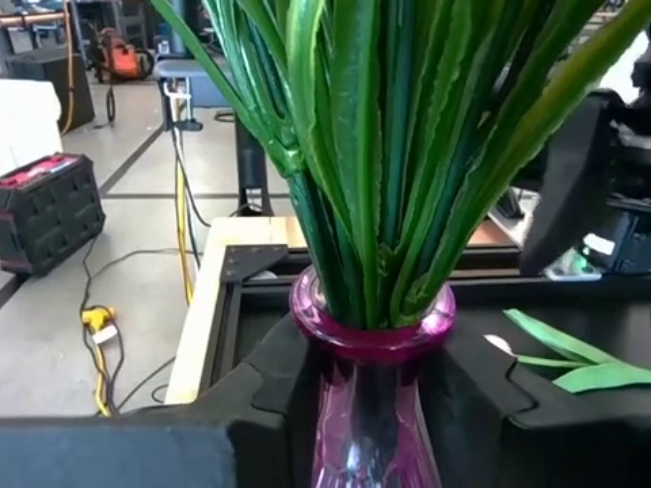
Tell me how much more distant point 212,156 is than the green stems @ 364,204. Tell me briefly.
The difference in camera distance, point 212,156 minus the green stems @ 364,204, is 298.5 cm.
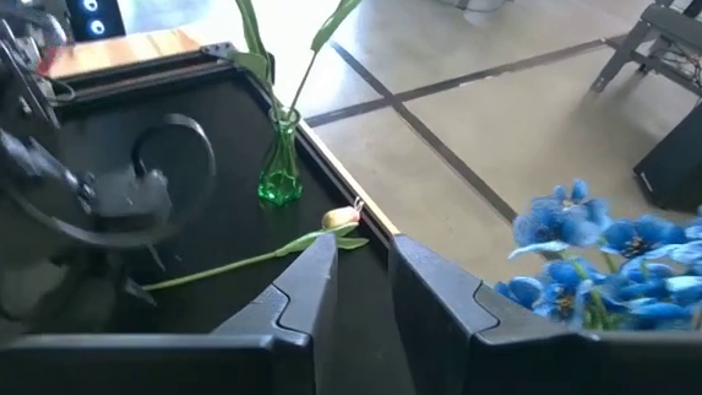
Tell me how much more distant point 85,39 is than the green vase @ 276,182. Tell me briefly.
The difference in camera distance, point 85,39 minus the green vase @ 276,182, is 135.5 cm.
